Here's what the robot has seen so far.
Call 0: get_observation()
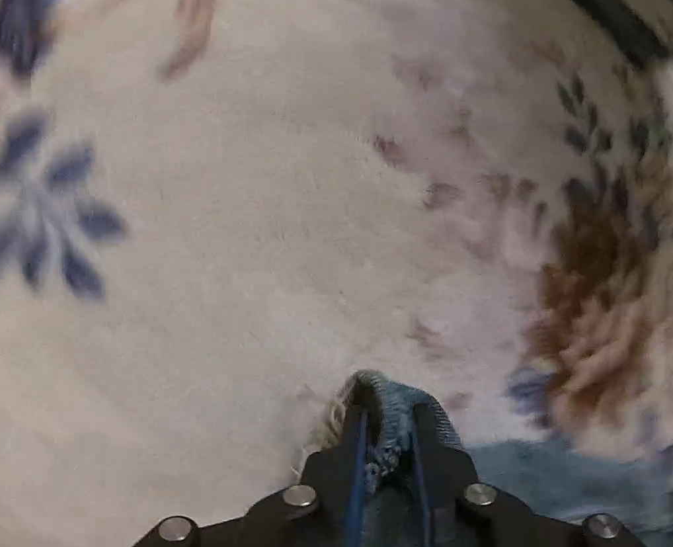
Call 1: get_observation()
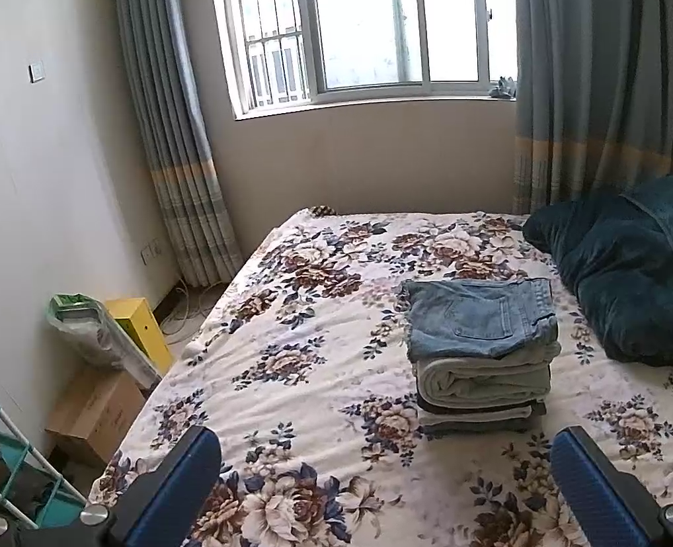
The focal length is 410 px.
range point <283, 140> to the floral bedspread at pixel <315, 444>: 160cm
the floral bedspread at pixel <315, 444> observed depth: 88cm
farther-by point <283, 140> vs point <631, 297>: 113cm
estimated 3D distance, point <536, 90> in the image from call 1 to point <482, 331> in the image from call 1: 129cm
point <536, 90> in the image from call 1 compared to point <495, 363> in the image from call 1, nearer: point <495, 363> in the image from call 1
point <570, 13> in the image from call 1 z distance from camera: 126cm
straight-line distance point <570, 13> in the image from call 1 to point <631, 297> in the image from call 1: 127cm
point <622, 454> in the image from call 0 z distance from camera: 19cm
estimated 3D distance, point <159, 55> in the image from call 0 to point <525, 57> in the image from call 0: 18cm
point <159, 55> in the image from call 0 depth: 10cm
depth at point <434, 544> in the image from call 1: 62cm
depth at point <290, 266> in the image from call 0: 12cm
